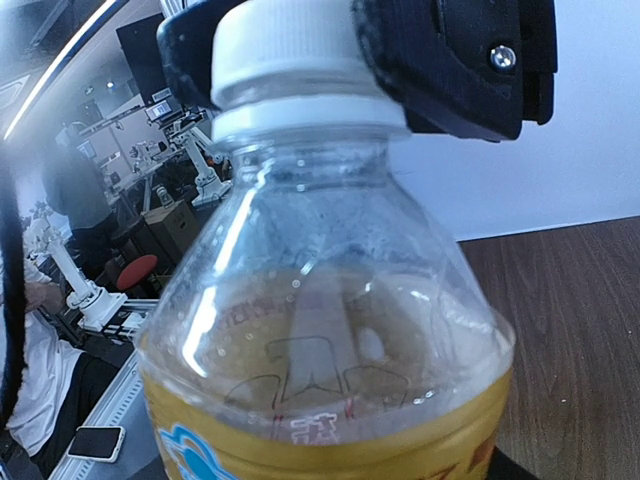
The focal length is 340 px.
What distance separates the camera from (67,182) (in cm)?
237.3

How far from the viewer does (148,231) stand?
2529mm

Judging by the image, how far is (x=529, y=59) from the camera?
0.09 metres

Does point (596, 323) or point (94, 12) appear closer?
point (596, 323)

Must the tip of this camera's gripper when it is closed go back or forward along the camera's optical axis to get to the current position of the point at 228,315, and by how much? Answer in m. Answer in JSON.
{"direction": "back", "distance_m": 0.033}

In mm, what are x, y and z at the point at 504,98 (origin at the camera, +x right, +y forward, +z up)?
(42, 67, 33)

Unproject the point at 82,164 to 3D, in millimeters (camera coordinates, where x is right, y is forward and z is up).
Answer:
(-2281, 2583, 691)

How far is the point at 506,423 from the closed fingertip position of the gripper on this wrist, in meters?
0.36

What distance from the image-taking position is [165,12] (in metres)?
0.57

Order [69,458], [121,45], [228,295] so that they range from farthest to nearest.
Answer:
1. [121,45]
2. [69,458]
3. [228,295]

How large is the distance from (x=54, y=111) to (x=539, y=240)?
4240 mm

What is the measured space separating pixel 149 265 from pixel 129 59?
159.8 centimetres

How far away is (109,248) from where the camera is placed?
2.36 metres

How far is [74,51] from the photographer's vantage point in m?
3.06

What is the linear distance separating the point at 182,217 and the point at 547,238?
9.435 feet

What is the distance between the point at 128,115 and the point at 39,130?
3.471ft

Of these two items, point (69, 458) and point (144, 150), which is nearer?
point (69, 458)

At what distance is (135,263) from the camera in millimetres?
2081

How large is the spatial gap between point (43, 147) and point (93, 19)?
158.4cm

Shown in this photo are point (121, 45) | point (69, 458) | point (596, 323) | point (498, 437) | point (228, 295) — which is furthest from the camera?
point (121, 45)

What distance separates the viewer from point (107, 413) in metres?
0.56

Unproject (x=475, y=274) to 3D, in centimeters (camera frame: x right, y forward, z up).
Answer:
(26.8, 56.2, -6.5)

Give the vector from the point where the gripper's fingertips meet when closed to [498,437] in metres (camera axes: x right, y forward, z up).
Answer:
(0.205, 0.227, -0.183)

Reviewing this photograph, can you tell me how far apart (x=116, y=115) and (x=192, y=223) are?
1722mm

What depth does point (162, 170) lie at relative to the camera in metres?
3.37

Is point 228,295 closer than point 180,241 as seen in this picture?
Yes

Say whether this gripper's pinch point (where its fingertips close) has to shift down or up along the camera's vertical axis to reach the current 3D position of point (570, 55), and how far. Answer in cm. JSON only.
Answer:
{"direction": "up", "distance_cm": 37.4}
